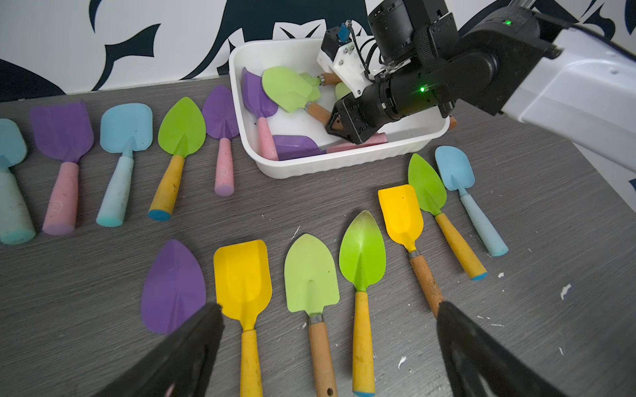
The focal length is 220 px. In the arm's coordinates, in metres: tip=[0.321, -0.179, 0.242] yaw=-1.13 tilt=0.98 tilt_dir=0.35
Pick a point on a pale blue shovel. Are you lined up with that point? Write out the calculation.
Pale blue shovel: pixel (454, 168)
Going straight down, the gripper lands at: (300, 320)
Gap right in the image: about 0.283 m
Gap up in the image: about 0.243 m
Image right, in the arm's axes = (cos(yaw), sin(yaw)) = (cos(-1.13), sin(-1.13)) = (0.427, -0.904)
Image up, in the arm's axes = (-sin(yaw), cos(yaw)) = (0.904, 0.427)
Move = gap right * image right + gap up * image up = 0.283 * (0.427, -0.904) + 0.243 * (0.904, 0.427) = (0.341, -0.152) m
Target = tip + move = (0.321, -0.179) + (0.341, -0.152) = (0.662, -0.331) m
Length of the move = sqrt(0.341^2 + (-0.152)^2) = 0.373 m
Lined up (within 0.02 m)? 0.373 >= 0.02, so no
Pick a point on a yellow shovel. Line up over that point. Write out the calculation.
Yellow shovel: pixel (401, 213)
Going straight down, the gripper lands at: (300, 320)
Gap right in the image: about 0.157 m
Gap up in the image: about 0.146 m
Image right, in the arm's axes = (cos(yaw), sin(yaw)) = (cos(-1.13), sin(-1.13)) = (0.427, -0.904)
Image up, in the arm's axes = (-sin(yaw), cos(yaw)) = (0.904, 0.427)
Move = gap right * image right + gap up * image up = 0.157 * (0.427, -0.904) + 0.146 * (0.904, 0.427) = (0.199, -0.080) m
Target = tip + move = (0.321, -0.179) + (0.199, -0.080) = (0.520, -0.259) m
Length of the move = sqrt(0.199^2 + (-0.080)^2) = 0.214 m
Already lined up (within 0.02 m)? 0.214 >= 0.02, so no
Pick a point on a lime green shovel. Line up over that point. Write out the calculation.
Lime green shovel: pixel (426, 185)
Going straight down, the gripper lands at: (300, 320)
Gap right in the image: about 0.217 m
Gap up in the image: about 0.204 m
Image right, in the arm's axes = (cos(yaw), sin(yaw)) = (cos(-1.13), sin(-1.13)) = (0.427, -0.904)
Image up, in the arm's axes = (-sin(yaw), cos(yaw)) = (0.904, 0.427)
Move = gap right * image right + gap up * image up = 0.217 * (0.427, -0.904) + 0.204 * (0.904, 0.427) = (0.277, -0.109) m
Target = tip + move = (0.321, -0.179) + (0.277, -0.109) = (0.598, -0.288) m
Length of the move = sqrt(0.277^2 + (-0.109)^2) = 0.298 m
Already lined up (within 0.02 m)? 0.298 >= 0.02, so no
